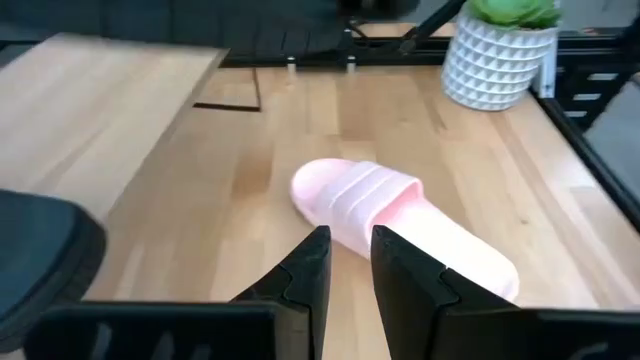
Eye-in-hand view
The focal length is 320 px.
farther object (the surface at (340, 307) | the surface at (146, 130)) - The surface at (340, 307).
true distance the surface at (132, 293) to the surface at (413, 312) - 33.0 cm.
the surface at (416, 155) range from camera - 44.1 cm.
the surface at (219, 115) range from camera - 49.7 cm.
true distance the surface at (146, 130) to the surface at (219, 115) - 25.6 cm.
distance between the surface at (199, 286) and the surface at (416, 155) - 31.0 cm.
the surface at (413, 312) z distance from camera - 6.8 cm.
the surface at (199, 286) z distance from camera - 32.0 cm.
